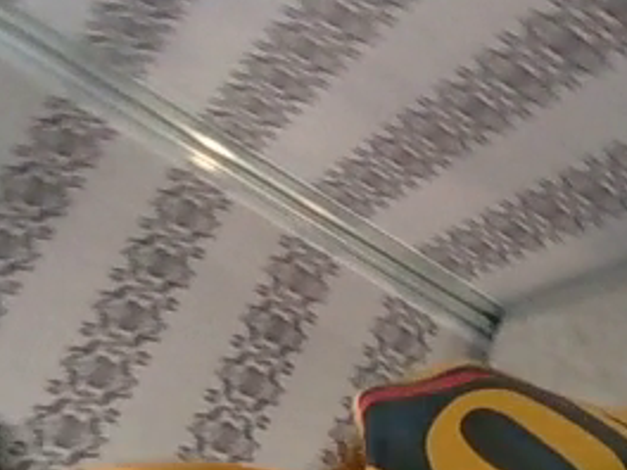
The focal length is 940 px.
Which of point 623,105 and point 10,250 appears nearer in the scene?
point 623,105

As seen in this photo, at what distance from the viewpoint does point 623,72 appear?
65.0cm

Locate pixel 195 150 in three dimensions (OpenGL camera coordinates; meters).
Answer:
(-0.118, 0.086, -0.952)

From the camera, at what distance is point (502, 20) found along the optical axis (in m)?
0.657

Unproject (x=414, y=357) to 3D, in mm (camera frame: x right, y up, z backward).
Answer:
(110, -131, -1011)

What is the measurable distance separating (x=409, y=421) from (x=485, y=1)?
1.961 feet

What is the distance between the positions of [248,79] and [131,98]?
0.481 ft

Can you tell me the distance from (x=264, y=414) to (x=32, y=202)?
30.1 cm

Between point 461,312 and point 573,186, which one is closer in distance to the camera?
point 573,186

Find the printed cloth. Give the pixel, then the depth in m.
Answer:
[594,468], 0.087 m

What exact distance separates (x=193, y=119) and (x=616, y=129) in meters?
0.427

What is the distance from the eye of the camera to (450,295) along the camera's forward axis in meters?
1.020

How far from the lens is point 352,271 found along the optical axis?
1007 millimetres

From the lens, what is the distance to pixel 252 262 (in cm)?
96.2

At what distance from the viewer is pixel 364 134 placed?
2.794 ft

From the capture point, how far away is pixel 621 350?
0.762 m

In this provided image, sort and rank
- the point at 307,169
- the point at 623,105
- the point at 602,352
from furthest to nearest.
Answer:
the point at 307,169 → the point at 602,352 → the point at 623,105

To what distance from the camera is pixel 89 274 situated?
891 mm
